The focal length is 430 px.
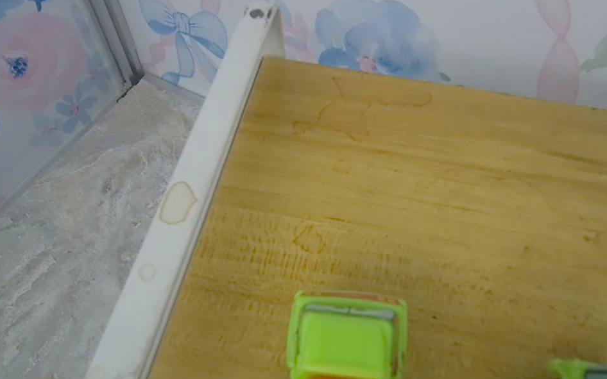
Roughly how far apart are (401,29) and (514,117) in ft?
1.007

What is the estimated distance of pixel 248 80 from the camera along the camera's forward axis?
0.489 feet

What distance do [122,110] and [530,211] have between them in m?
0.625

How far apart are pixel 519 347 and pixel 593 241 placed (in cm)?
4.9

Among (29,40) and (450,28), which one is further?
(29,40)

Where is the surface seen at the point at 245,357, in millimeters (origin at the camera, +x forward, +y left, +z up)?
(121, 16, -45)

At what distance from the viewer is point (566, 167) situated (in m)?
0.158

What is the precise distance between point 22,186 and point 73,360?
0.935 feet

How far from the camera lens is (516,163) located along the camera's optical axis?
16.0 cm

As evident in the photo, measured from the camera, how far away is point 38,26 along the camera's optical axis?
593mm

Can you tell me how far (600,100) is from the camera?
0.393 metres

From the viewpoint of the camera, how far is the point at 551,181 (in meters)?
0.154

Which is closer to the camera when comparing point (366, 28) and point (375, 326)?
point (375, 326)

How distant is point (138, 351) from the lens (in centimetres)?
9.8

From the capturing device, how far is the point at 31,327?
473mm

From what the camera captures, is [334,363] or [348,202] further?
[348,202]

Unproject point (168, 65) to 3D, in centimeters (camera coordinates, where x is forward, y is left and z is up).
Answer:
(68.7, 20.3, 17.3)
